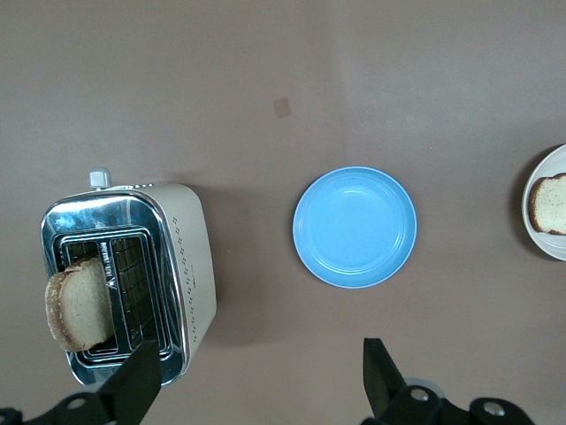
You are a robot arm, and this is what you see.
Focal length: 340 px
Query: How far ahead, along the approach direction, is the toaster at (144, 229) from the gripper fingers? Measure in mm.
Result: 229
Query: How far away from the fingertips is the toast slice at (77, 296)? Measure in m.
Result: 0.31
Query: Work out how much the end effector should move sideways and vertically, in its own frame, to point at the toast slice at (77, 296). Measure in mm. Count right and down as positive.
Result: -223, 46
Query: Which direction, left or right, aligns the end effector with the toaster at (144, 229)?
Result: left
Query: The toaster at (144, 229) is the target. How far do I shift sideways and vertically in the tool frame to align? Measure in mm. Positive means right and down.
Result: -151, -27
